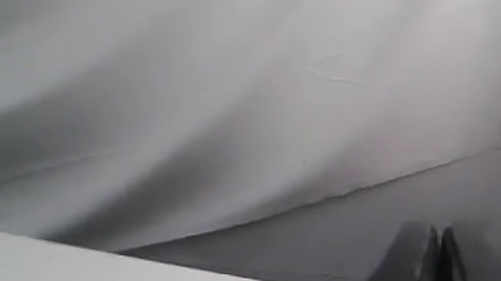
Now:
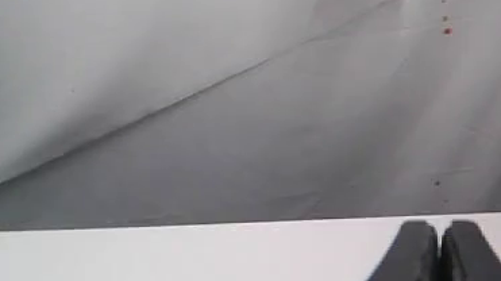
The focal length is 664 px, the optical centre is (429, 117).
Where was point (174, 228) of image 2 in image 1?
out of view
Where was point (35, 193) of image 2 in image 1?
[259, 236]
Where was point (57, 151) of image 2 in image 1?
[282, 207]
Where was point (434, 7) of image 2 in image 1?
out of view
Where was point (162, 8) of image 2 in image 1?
[382, 107]
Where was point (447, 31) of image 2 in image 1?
out of view
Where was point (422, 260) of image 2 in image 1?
on the gripper
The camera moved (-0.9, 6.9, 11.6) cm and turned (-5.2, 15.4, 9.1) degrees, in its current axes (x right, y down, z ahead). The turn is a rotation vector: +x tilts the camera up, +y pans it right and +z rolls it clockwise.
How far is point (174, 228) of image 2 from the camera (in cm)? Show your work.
Match in image 1: out of view, so can't triangulate
Estimated depth ≈ 73.5 cm
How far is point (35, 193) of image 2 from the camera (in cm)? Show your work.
Match in image 1: (259, 236)
Lens distortion: too large to triangulate
Estimated depth ≈ 100.1 cm
